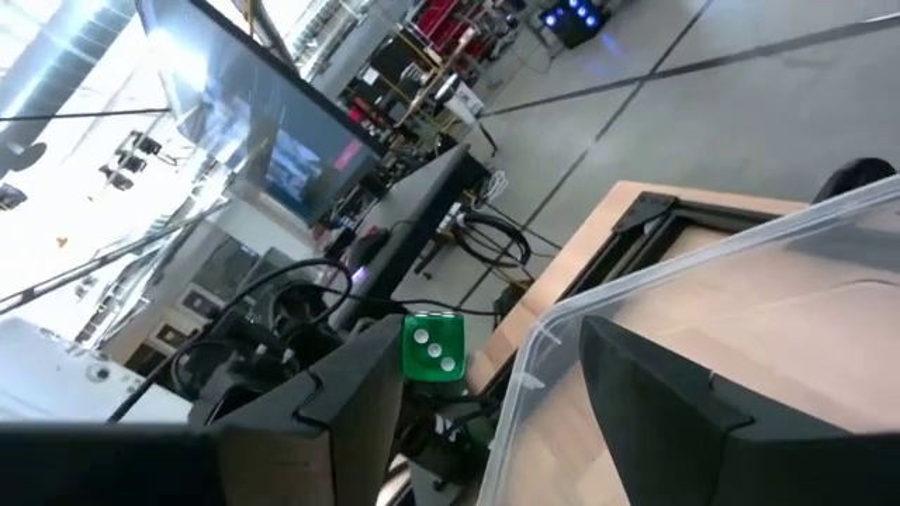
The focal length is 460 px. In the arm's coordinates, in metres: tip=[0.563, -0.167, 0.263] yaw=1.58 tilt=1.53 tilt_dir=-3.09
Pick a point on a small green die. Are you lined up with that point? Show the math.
Small green die: pixel (433, 349)
Where the gripper would land if lowered straight down: (494, 332)
Offset right in the image ≈ -0.010 m
Offset up in the image ≈ -0.005 m
Image right, in the arm's axes = (cos(yaw), sin(yaw)) = (cos(1.58), sin(1.58)) = (-0.009, 1.000)
Image up, in the arm's axes = (-sin(yaw), cos(yaw)) = (-1.000, -0.009)
Move = offset right × image right + offset up × image up = -0.010 × (-0.009, 1.000) + (-0.005) × (-1.000, -0.009) = (0.005, -0.010) m
Target = tip + move = (0.563, -0.167) + (0.005, -0.010) = (0.568, -0.177) m
Length of the move = √(0.005² + (-0.010)²) = 0.011 m
Lined up (within 0.02 m)? 0.011 < 0.02, so yes
